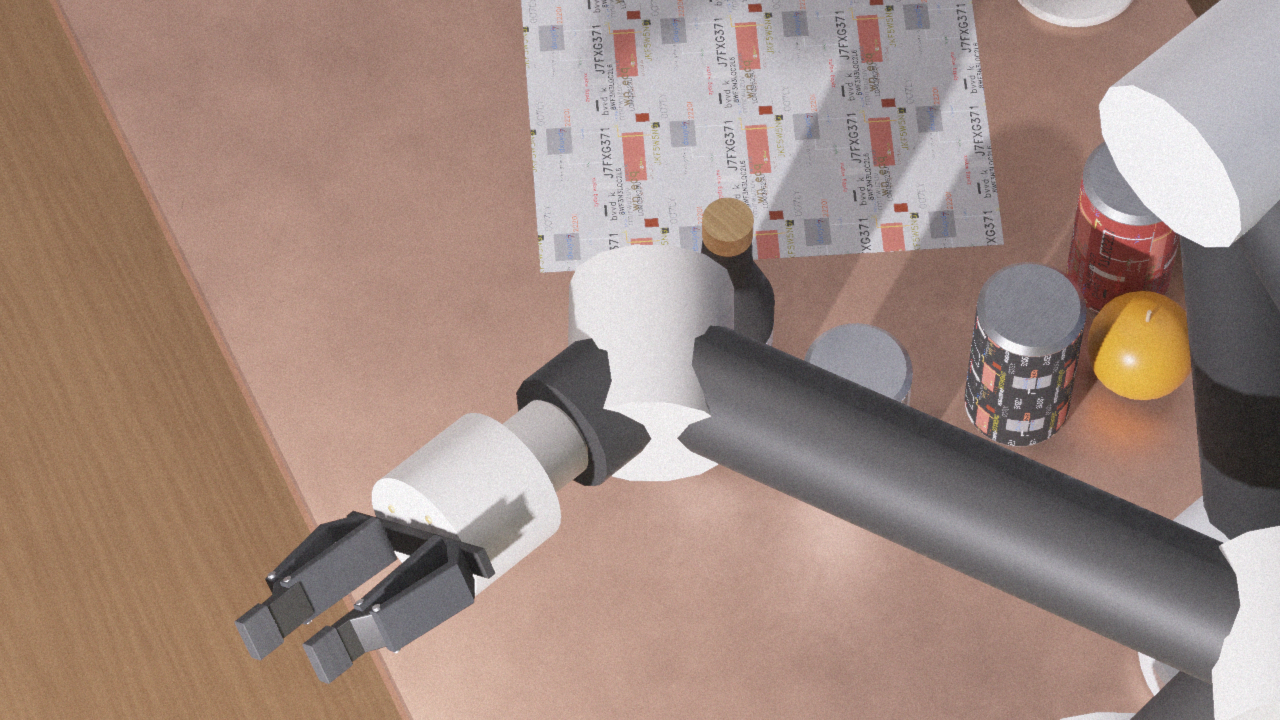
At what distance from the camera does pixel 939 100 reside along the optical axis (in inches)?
113.37

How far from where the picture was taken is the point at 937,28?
2.907 meters

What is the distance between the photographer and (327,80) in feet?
9.468

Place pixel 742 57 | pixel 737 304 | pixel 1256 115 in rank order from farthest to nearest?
pixel 742 57 → pixel 737 304 → pixel 1256 115

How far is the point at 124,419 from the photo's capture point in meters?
3.585

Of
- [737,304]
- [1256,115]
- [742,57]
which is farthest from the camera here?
[742,57]

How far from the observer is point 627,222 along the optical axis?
2833 millimetres

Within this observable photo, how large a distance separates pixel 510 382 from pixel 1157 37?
1.628ft

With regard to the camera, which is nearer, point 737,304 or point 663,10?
point 737,304

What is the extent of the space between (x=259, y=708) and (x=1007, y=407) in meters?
0.946

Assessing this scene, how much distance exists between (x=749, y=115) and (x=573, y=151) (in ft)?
0.386

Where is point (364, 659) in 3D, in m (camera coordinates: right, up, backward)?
(-0.217, -0.236, -3.479)

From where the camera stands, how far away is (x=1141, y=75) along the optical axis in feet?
7.356

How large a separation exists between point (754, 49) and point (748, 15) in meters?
0.027

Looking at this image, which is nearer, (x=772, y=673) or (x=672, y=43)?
(x=772, y=673)

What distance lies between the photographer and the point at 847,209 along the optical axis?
9.311 feet

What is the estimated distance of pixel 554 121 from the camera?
9.418 ft

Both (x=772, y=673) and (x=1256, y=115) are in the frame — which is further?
(x=772, y=673)

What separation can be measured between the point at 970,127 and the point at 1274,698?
716 mm

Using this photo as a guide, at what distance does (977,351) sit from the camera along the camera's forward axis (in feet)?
8.818

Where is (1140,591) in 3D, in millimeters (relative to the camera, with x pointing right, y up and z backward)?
(260, -120, -2295)

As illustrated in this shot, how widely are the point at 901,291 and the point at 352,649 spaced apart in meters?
0.631

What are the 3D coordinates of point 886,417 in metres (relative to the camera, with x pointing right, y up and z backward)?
(0.132, -0.031, -2.367)
